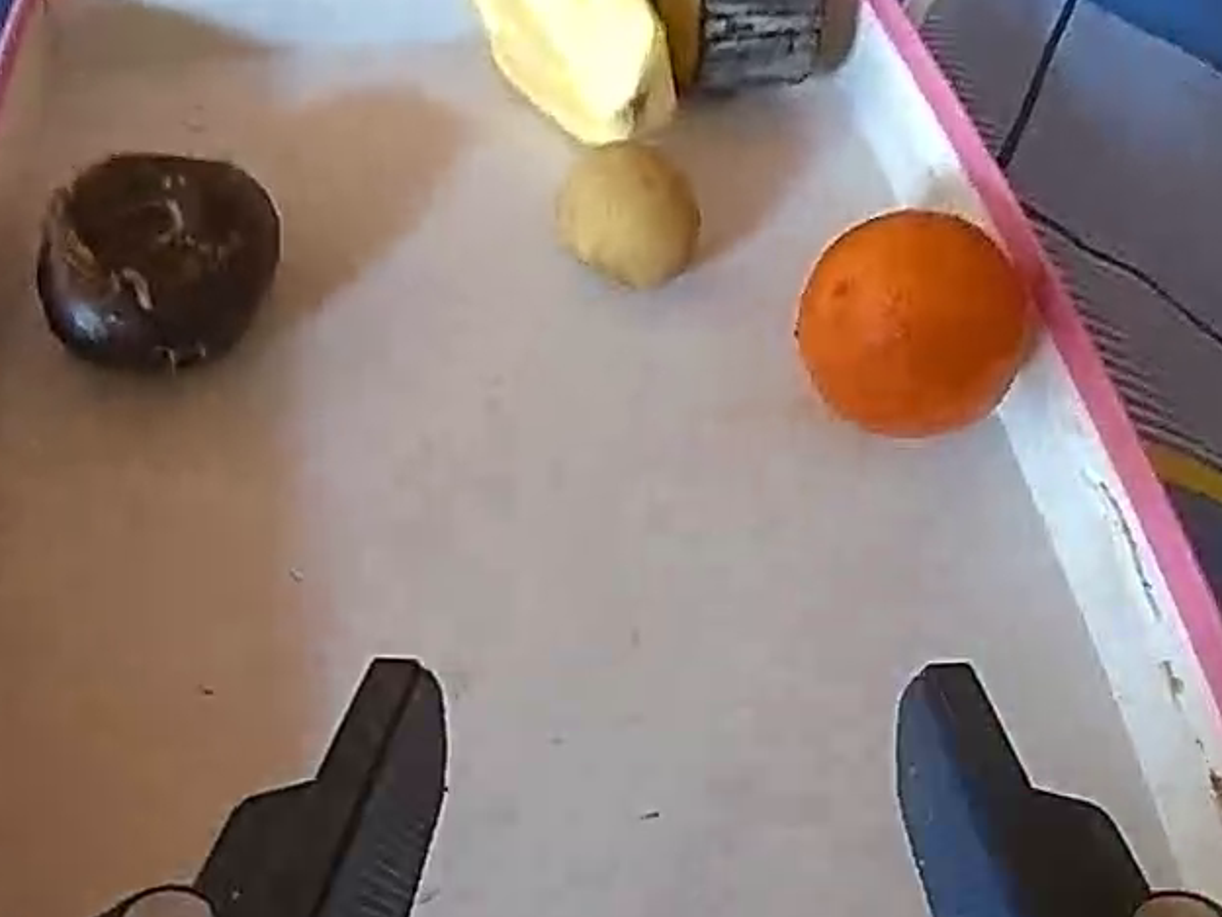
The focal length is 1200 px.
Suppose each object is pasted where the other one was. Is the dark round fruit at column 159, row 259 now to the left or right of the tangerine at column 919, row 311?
right

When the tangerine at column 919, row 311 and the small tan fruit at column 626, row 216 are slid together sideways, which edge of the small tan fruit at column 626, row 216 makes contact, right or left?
right

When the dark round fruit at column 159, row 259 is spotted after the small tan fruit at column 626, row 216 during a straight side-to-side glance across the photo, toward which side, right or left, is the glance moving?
left

